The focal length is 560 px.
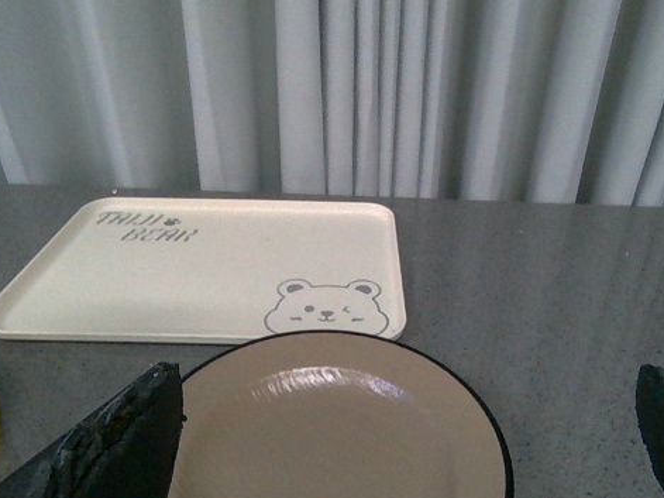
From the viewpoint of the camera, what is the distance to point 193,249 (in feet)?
2.040

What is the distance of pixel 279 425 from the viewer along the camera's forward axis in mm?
380

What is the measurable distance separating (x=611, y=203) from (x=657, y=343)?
0.312 metres

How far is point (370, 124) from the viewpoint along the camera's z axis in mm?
684

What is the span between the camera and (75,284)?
55.9 centimetres

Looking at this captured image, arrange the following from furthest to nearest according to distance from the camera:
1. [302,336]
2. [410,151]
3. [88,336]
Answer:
[410,151] > [88,336] > [302,336]

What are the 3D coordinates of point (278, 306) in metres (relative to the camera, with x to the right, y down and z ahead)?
(-0.050, 0.054, 0.525)

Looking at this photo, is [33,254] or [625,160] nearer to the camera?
[33,254]

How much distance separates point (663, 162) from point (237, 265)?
545mm

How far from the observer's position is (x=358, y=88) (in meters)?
0.667

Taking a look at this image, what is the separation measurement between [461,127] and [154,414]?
67.9cm

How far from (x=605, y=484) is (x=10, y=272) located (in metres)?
0.567

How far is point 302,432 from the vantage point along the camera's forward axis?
37.8 centimetres

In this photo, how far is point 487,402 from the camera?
0.416m

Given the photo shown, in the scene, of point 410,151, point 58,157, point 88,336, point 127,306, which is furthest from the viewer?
point 58,157

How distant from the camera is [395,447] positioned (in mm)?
363

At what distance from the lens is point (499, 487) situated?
1.010 feet

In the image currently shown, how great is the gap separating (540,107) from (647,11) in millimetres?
151

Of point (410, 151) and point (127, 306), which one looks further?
point (410, 151)

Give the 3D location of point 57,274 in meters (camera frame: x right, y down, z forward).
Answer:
(-0.278, 0.026, 0.575)

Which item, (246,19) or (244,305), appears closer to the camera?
(244,305)

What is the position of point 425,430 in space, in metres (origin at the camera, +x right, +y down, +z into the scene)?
(0.061, 0.120, 0.365)

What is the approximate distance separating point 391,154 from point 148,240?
1.022 ft
